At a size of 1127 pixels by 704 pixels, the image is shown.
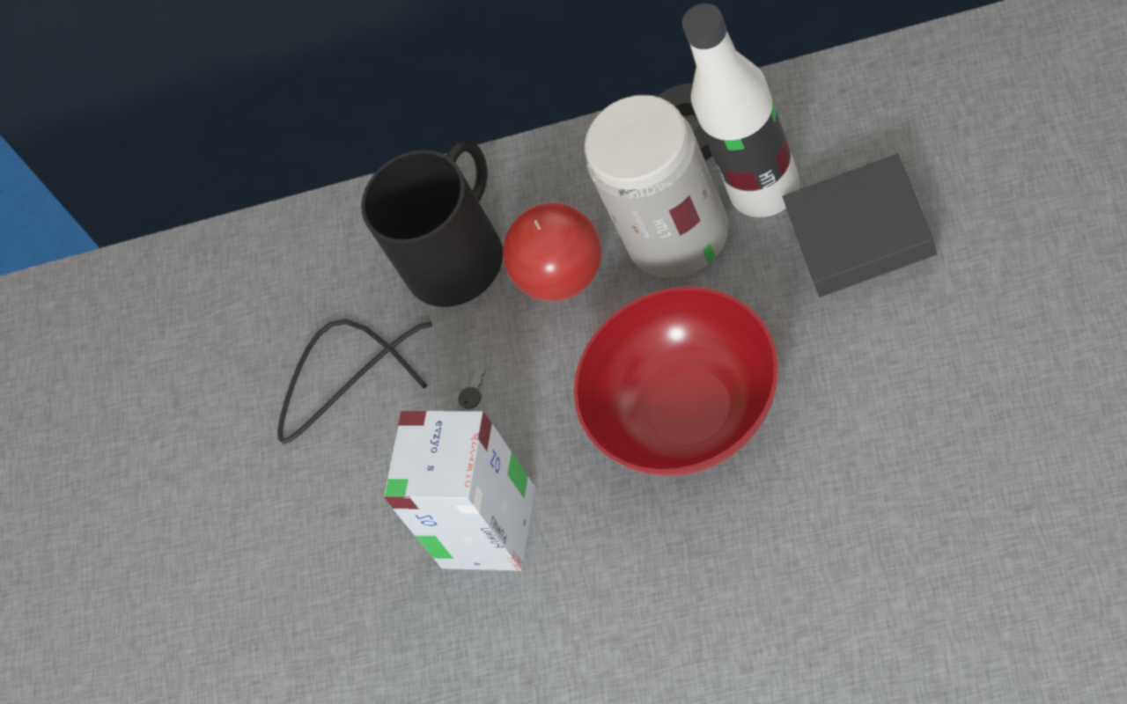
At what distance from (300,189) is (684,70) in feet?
1.462

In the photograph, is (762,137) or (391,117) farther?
(391,117)

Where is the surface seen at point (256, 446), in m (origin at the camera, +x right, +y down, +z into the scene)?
(-0.257, 0.079, 1.865)

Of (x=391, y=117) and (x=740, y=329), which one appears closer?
(x=740, y=329)

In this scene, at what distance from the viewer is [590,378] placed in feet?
5.770

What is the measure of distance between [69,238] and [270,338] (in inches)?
51.99

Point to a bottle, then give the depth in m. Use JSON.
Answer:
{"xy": [738, 118], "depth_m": 1.715}

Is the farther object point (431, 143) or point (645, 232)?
point (431, 143)

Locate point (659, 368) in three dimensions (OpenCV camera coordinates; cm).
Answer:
(7.7, 1.3, 178.5)

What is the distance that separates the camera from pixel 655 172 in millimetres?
1703

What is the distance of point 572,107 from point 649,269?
1.967 ft

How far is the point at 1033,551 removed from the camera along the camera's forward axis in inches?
64.10

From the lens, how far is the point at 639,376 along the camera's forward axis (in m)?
1.782

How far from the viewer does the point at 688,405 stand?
176.3cm

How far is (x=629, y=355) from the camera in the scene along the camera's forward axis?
5.841ft

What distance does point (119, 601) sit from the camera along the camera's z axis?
1.829 meters

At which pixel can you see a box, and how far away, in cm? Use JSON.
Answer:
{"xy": [460, 489], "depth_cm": 163.0}

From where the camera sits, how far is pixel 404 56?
89.77 inches

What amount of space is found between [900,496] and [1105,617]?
0.589 ft
